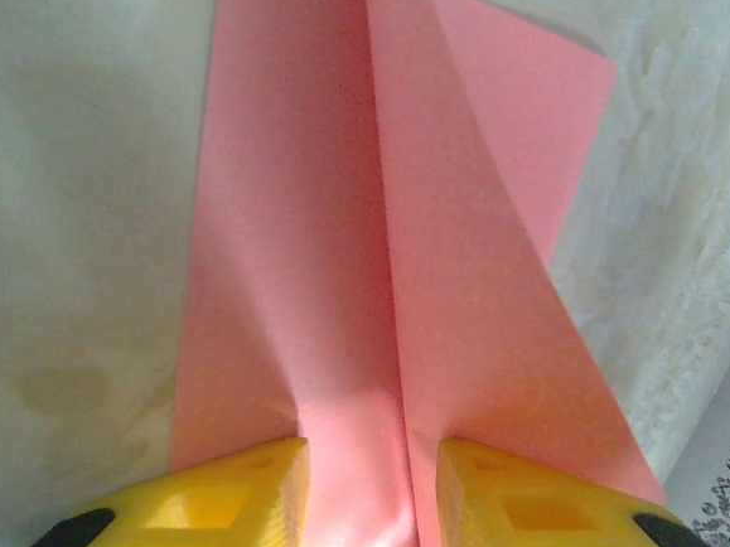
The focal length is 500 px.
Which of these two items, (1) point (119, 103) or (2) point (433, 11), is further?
(2) point (433, 11)

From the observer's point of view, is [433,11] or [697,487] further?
[697,487]

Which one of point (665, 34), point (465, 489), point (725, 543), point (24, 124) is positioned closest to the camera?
point (24, 124)

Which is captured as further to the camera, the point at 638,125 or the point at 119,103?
the point at 638,125

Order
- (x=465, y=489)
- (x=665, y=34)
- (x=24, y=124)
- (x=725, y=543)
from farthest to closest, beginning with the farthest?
1. (x=725, y=543)
2. (x=665, y=34)
3. (x=465, y=489)
4. (x=24, y=124)

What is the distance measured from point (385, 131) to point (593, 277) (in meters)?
0.11

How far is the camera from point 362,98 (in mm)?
71

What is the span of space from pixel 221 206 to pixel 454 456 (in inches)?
2.09

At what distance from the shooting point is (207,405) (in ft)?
0.24

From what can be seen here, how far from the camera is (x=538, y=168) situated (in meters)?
0.11

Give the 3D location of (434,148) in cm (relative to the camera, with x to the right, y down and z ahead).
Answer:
(1.1, -2.0, 7.8)

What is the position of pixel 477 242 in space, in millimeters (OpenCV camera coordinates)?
(18, -5, 81)

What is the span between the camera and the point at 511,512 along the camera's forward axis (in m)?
0.07

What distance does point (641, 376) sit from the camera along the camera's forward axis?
0.26m

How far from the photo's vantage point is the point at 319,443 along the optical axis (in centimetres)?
9.3

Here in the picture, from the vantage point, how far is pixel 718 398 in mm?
581

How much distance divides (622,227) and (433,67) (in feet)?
0.37

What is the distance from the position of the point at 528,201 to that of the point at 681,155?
0.10 metres

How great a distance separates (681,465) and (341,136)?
69.4 centimetres

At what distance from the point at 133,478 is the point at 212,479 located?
0.01 metres

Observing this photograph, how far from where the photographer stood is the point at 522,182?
108 millimetres

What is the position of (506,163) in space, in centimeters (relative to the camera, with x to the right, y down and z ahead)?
(2.9, -2.2, 10.1)

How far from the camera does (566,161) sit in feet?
0.39
